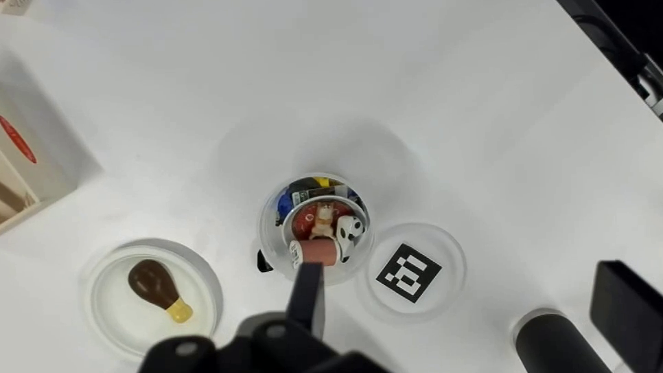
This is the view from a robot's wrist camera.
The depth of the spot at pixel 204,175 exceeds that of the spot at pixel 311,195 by 8.1cm.
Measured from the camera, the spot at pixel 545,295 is 56.1cm away.
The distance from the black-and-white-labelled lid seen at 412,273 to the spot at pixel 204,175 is 25.7cm.
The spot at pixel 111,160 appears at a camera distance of 56.8cm.
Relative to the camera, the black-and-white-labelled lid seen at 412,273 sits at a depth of 56.9cm.
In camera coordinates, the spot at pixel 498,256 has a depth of 55.5cm.
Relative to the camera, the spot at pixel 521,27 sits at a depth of 49.5cm.
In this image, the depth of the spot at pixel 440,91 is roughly 51.8cm.
